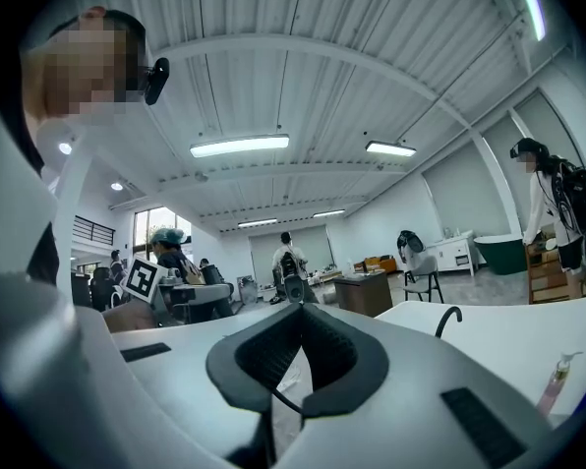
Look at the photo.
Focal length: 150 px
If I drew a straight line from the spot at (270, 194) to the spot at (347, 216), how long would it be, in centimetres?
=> approximately 405.1 cm
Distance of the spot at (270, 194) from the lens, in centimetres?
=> approximately 367.4 cm
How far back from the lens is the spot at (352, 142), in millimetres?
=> approximately 2232 mm
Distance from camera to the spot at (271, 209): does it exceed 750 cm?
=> no
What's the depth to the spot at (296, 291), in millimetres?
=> approximately 2236 mm
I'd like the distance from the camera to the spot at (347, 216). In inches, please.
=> approximately 250.8 in
